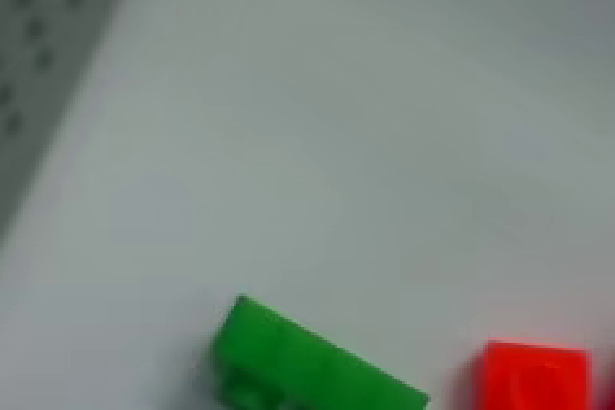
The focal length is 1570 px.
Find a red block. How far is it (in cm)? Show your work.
Location: (530, 387)
Opposite edges: (477, 396), (586, 404)
Apparent size = √((586 - 477)² + (404 - 396)²) = 109 px
True size ≈ 1.6 cm
Distance from the camera = focal length × true size / apparent size = 1570 × 1.6 / 109 = 23.0 cm
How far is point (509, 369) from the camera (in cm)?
23.6
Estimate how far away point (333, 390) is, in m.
0.230
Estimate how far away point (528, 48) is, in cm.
26.3
